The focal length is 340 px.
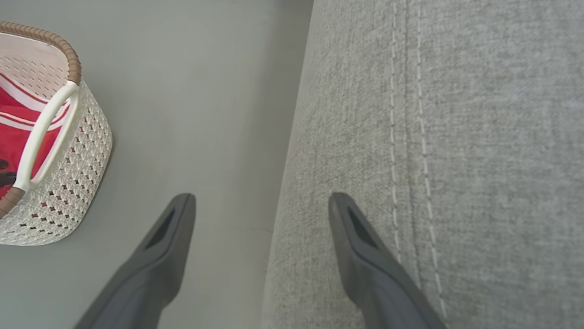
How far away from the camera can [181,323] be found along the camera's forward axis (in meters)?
0.373

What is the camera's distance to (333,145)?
0.134 meters

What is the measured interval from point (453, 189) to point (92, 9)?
2.196 ft

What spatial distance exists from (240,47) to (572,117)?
1.657 ft

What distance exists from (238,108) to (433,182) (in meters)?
0.423

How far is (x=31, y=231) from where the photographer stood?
314 mm

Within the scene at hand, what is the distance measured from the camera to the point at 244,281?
1.295 ft

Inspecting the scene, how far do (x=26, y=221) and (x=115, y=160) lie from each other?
16.9cm

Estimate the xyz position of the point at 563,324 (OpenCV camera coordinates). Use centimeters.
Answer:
(6.3, 3.7, 7.6)

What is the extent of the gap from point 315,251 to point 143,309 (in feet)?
0.233

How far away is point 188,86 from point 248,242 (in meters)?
0.254

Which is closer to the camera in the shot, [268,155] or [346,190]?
[346,190]

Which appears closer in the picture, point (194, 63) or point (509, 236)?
point (509, 236)

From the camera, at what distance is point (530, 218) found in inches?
3.42

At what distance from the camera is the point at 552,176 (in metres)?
0.089

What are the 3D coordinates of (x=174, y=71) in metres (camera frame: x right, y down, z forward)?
(-0.180, -0.142, 0.522)

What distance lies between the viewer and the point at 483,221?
90 mm

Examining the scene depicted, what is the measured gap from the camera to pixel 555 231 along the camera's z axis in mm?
84

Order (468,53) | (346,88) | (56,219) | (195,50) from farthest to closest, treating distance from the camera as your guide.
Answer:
(195,50), (56,219), (346,88), (468,53)

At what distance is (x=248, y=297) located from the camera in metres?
0.388

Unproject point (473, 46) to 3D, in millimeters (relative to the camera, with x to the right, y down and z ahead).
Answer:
(57, -37, 113)

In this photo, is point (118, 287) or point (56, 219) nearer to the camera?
point (118, 287)

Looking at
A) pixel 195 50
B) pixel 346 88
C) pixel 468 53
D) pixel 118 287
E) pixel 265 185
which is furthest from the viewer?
pixel 195 50
